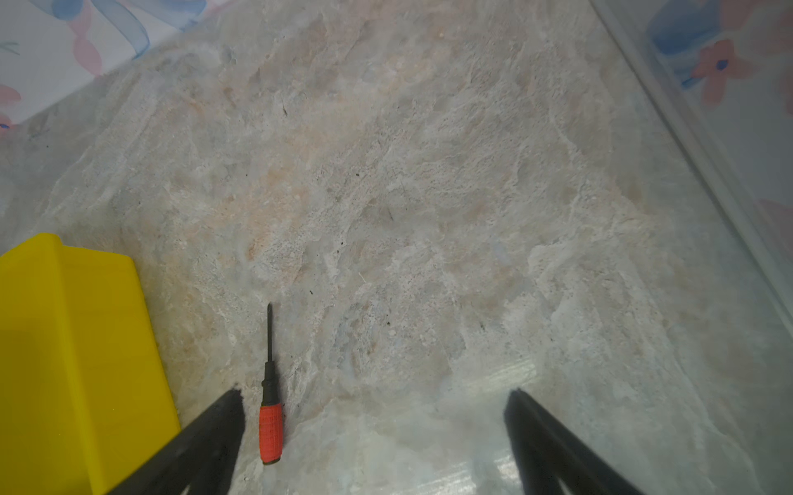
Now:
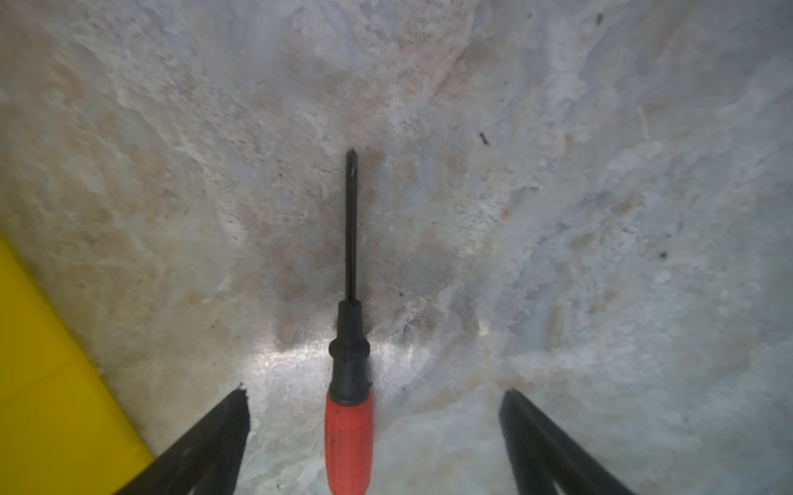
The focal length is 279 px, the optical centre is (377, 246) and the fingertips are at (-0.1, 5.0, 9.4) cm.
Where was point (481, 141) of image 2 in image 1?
[310, 293]
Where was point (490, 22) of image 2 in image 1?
[306, 258]
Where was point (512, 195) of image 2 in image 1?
[325, 309]
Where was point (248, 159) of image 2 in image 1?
[238, 312]
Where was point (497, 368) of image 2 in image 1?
[336, 388]
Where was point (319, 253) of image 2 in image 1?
[261, 343]
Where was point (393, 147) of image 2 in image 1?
[283, 300]
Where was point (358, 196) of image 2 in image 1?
[273, 319]
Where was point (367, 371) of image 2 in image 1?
[280, 396]
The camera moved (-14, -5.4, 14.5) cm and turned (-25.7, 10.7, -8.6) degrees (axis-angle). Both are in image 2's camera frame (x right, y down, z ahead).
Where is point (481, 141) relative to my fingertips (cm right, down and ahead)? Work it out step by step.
Same point in image 1: (310, 293)
Lens distortion: small
With the camera's turn undone = (310, 293) rotated by (25.7, -10.7, 8.6) degrees = (250, 148)
Disparity in x = 250 - 481 = -231 px
Pixels from centre = 250 - 377 = -127 px
Depth = (focal length * move right - pixels from centre * move ahead) / disparity = (279 * (-14) - (-127) * 14.5) / (-231) = (-3906 - (-1841.5)) / (-231) = -2064.5 / (-231) = 8.9 cm
Right of the camera ≈ 3.4 cm
Down from the camera ≈ -3.2 cm
Offset = (right, down, depth) - fingertips = (3.4, -3.2, 8.9) - (-0.1, 5.0, 9.4) = (3.5, -8.2, -0.5) cm
Between the fingers? no
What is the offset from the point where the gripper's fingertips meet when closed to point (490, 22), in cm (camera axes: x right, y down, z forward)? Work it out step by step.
Same point in image 1: (306, 258)
Lens distortion: small
With the camera's turn undone = (306, 258) rotated by (25.7, -10.7, 8.6) degrees = (245, 104)
Disparity in x = 245 - 490 = -245 px
Pixels from centre = 245 - 377 = -132 px
Depth = (focal length * move right - pixels from centre * move ahead) / disparity = (279 * (-14) - (-132) * 14.5) / (-245) = (-3906 - (-1914)) / (-245) = -1992 / (-245) = 8.1 cm
Right of the camera ≈ 3.3 cm
Down from the camera ≈ -6.2 cm
Offset = (right, down, depth) - fingertips = (3.3, -6.2, 8.1) - (-0.1, 5.0, 9.4) = (3.4, -11.2, -1.3) cm
Between the fingers? no
